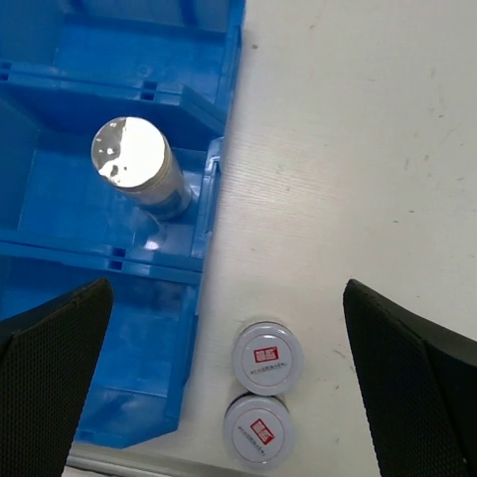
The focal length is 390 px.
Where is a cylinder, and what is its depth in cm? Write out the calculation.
Pixel: (133, 156)
Endpoints: (124, 192), (166, 140)
Size in pixels = √((166 − 124)² + (192 − 140)²) = 67 px
Physical size ≈ 5.1 cm
Distance from the camera = focal length × physical size ÷ size in pixels = 390 × 5.1 ÷ 67 = 29.7 cm
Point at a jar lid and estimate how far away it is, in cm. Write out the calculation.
Pixel: (267, 357)
Endpoints: (268, 322), (268, 395)
Size in pixels = 395 − 322 = 73 px
Physical size ≈ 6.1 cm
Distance from the camera = focal length × physical size ÷ size in pixels = 390 × 6.1 ÷ 73 = 32.6 cm
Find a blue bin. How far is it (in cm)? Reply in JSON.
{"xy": [38, 181], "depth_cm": 44.9}
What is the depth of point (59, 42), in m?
0.465
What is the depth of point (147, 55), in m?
0.465
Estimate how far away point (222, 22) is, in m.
0.450
